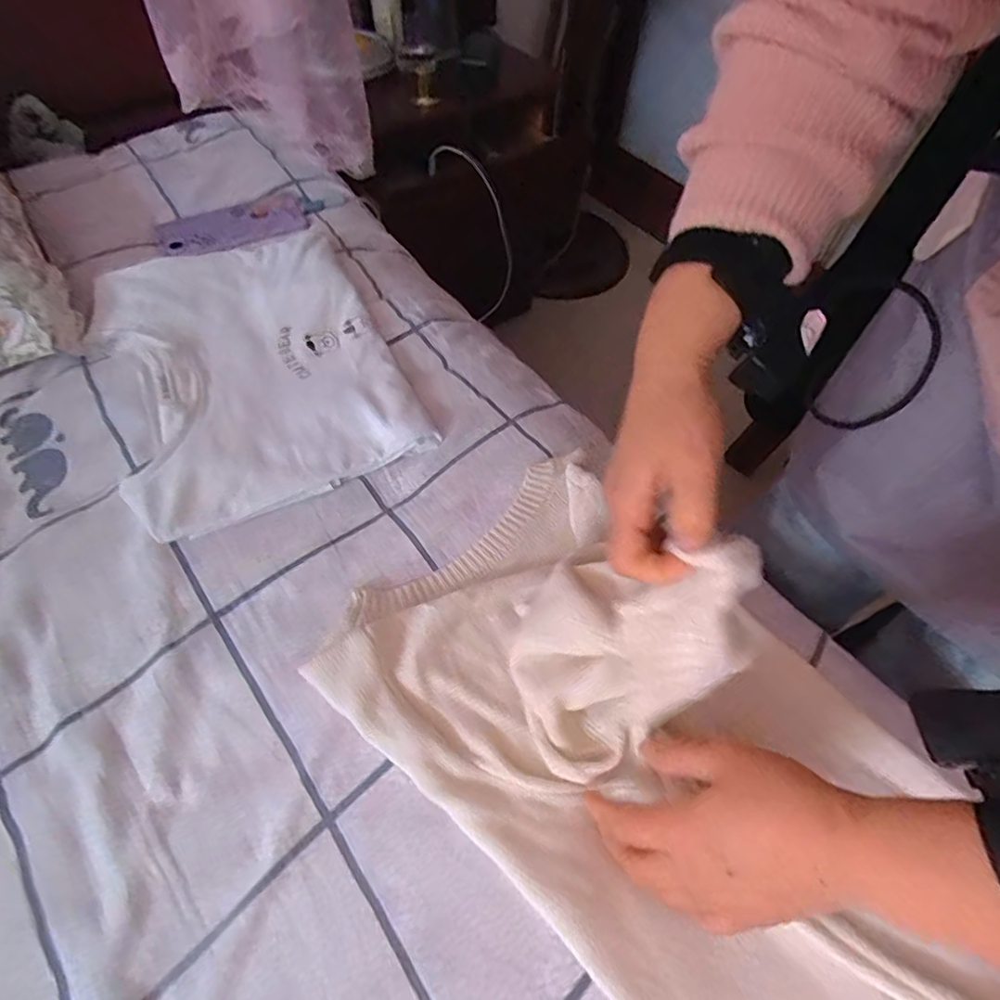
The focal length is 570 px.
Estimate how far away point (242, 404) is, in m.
0.508
